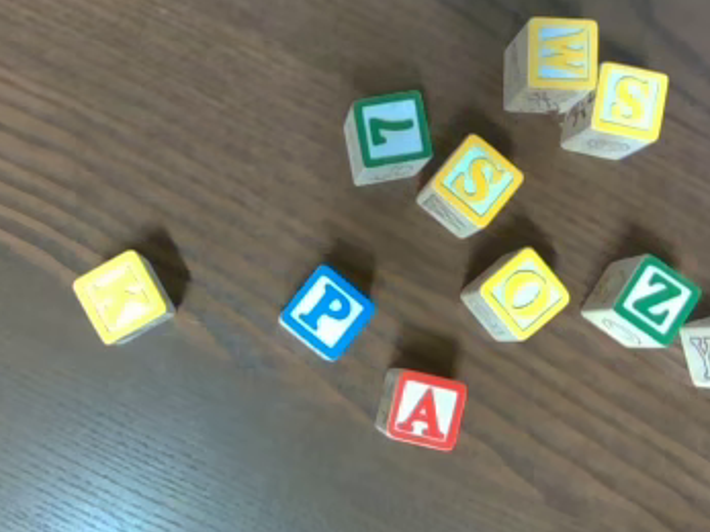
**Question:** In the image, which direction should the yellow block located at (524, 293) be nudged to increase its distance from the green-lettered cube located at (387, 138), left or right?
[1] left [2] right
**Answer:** [2]

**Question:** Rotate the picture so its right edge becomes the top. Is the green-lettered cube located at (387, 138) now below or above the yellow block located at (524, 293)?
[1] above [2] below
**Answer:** [2]

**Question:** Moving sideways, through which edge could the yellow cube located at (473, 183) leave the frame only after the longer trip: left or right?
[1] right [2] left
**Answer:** [2]

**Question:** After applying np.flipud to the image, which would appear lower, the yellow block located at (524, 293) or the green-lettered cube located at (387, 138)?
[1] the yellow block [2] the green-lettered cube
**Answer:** [2]

